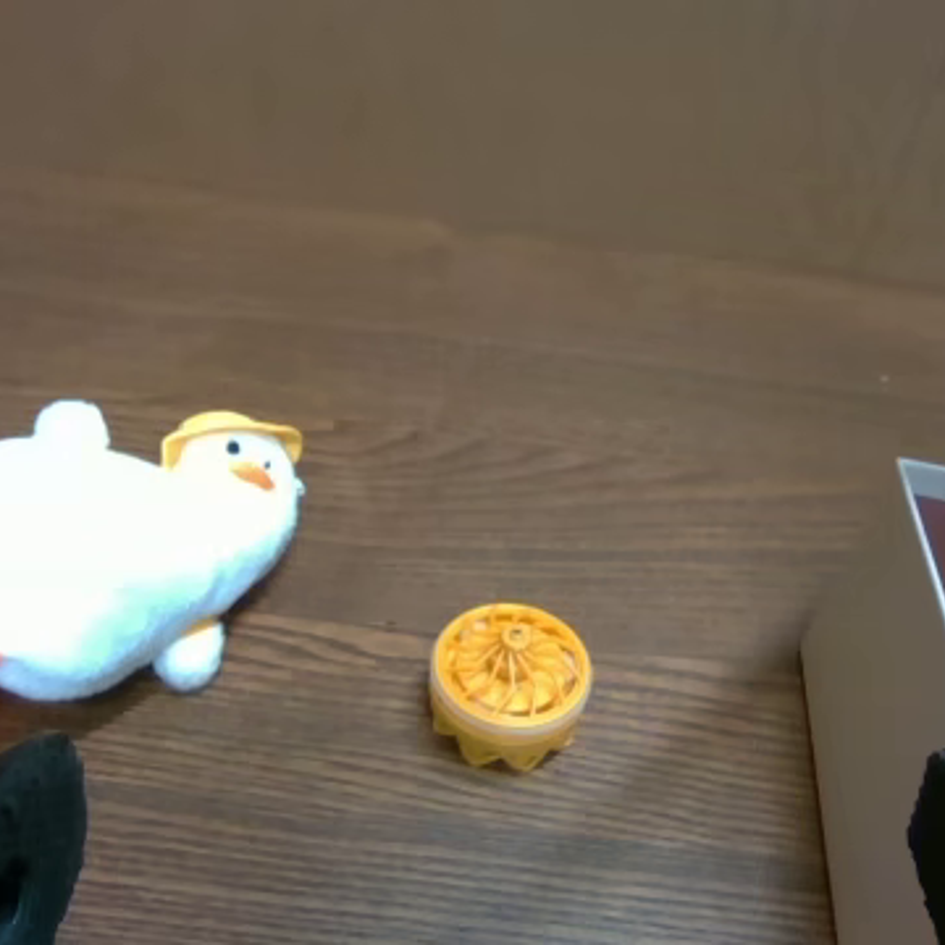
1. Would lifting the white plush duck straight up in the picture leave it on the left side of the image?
Yes
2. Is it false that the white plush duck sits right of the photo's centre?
Yes
